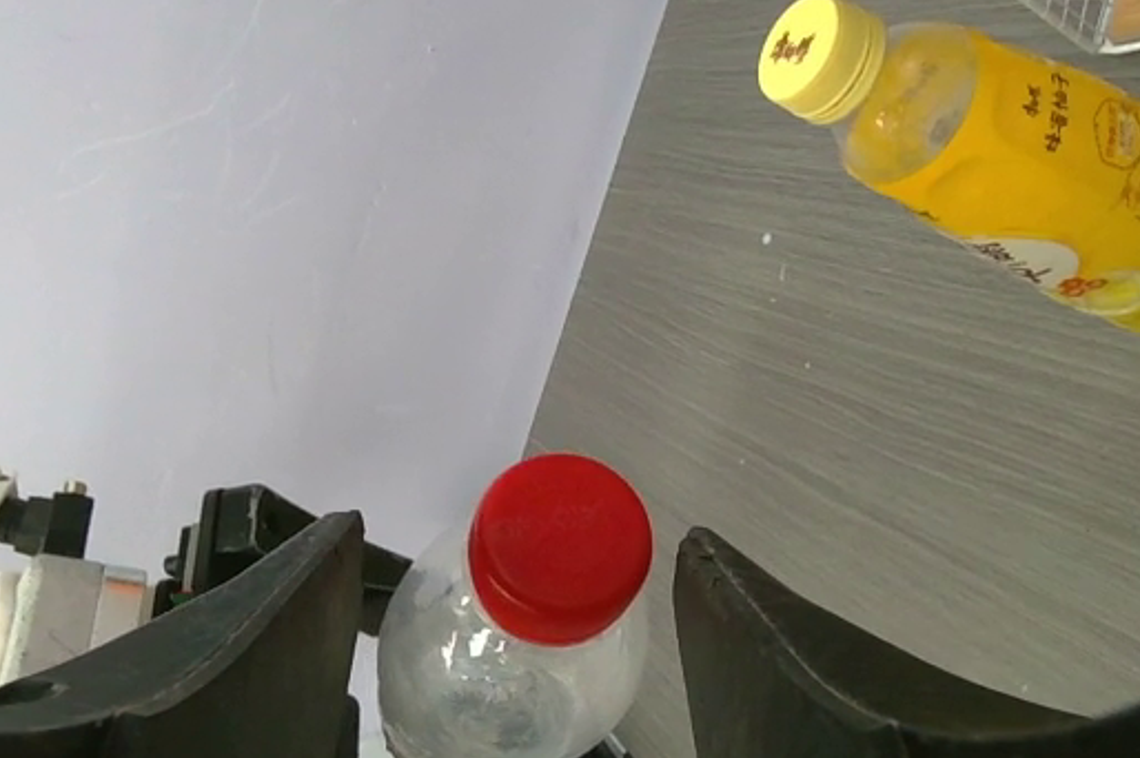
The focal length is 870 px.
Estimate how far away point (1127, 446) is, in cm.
34.5
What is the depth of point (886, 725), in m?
0.063
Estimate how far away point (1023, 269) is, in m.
0.285
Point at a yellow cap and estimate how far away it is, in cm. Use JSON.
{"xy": [821, 58], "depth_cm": 22.4}
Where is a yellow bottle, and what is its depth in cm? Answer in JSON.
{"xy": [1027, 158], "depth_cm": 24.6}
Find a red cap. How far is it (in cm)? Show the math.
Pixel: (560, 535)
Opposite edges: (560, 455), (560, 643)
Size in pixels = 643 - 455 = 188 px
Real size ≈ 3.1 cm
Depth = focal length × real size / size in pixels = 870 × 3.1 / 188 = 14.3 cm
